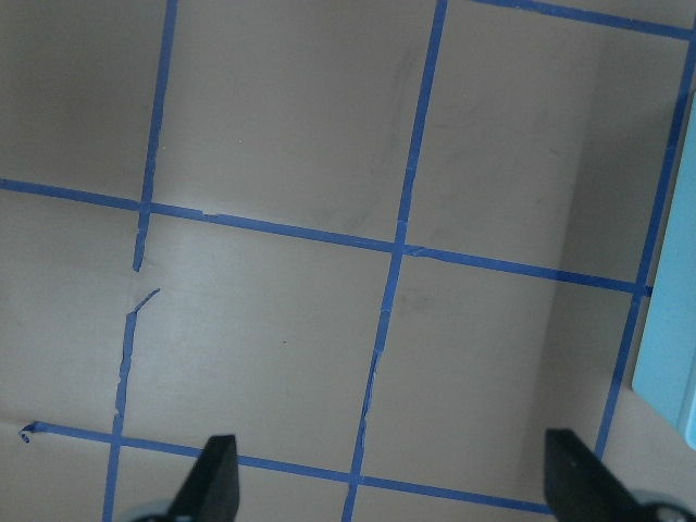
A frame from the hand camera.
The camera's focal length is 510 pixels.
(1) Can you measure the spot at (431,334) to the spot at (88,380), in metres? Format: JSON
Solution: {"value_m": 0.348}
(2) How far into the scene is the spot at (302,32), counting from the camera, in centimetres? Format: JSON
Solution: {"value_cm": 46.9}
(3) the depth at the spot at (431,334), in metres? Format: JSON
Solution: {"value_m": 0.502}
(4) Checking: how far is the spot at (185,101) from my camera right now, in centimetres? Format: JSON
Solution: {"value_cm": 47.7}
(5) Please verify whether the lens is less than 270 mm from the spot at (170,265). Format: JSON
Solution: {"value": false}
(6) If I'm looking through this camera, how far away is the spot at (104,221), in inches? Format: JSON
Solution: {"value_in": 19.4}
